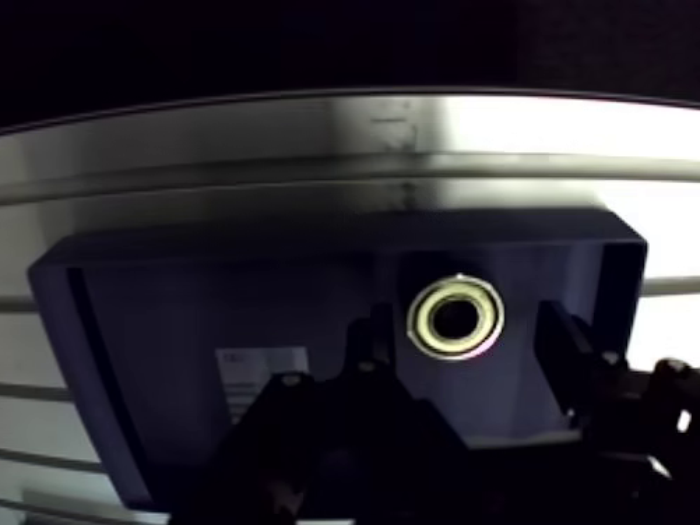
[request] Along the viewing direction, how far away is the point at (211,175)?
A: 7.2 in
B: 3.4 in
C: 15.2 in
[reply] A
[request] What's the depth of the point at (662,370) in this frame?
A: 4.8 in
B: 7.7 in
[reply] A
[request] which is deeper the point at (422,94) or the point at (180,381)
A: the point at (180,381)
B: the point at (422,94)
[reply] A
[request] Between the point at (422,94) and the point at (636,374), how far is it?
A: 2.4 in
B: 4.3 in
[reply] B
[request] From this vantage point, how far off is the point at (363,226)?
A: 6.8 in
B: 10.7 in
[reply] A
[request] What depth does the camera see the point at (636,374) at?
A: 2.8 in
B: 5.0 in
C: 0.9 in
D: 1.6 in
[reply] B
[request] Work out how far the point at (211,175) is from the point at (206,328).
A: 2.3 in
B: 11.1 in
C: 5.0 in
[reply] A
